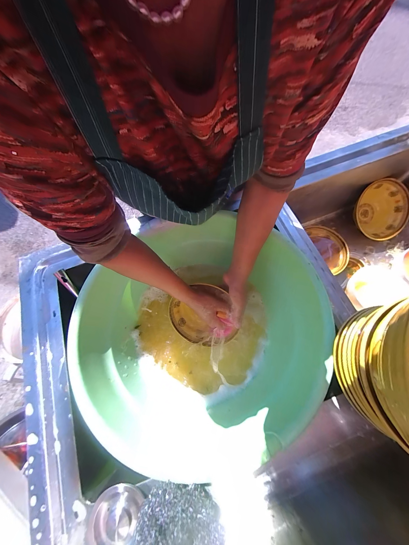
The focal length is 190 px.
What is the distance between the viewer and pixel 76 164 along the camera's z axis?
16.6 centimetres

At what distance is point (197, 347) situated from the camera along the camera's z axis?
1.673 ft

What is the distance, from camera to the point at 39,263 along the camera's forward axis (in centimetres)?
42.0

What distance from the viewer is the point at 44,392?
0.34 meters

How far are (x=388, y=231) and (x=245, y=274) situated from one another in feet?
1.95

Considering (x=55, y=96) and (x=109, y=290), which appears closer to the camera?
(x=55, y=96)

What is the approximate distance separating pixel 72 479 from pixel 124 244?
0.38 metres

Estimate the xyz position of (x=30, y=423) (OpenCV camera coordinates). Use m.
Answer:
(-0.290, 0.252, 0.319)

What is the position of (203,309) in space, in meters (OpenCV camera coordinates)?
(-0.002, 0.082, 0.424)

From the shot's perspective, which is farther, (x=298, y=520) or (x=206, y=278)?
(x=206, y=278)

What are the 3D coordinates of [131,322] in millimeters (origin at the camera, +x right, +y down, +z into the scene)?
(-190, 131, 500)

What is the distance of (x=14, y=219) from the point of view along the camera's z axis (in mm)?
1263

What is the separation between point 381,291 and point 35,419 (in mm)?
899

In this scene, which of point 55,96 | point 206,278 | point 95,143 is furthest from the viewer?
point 206,278

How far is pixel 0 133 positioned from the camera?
4.92 inches

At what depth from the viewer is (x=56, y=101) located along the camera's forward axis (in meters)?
0.13

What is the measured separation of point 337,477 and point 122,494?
32.2 cm

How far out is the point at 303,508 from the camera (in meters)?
0.26

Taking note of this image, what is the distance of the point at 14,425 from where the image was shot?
1.494ft

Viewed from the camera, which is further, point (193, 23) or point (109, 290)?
point (109, 290)

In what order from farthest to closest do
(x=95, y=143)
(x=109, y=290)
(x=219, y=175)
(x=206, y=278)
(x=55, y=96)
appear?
(x=206, y=278), (x=109, y=290), (x=219, y=175), (x=95, y=143), (x=55, y=96)

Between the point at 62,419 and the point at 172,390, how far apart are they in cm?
22.2

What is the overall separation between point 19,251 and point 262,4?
1.60 meters
